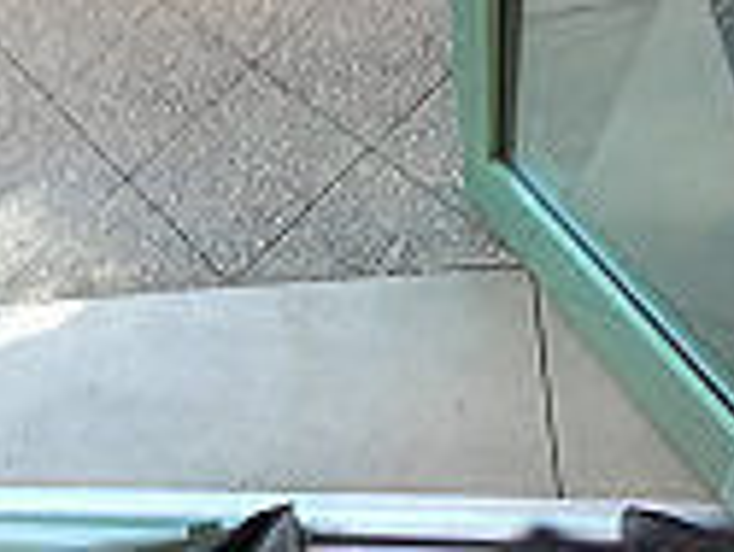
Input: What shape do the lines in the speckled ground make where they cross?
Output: Diamond-like squares
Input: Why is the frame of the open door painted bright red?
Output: The door frame isn't red; it's a pale green.
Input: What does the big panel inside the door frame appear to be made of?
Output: It appears to be made of clear glass.
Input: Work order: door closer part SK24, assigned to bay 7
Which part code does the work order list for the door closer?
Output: The work order lists the door closer as part SK24.
Input: Camera distance of the paving at pixel (x=267, y=161) (m)? Number only.
Output: 1.45
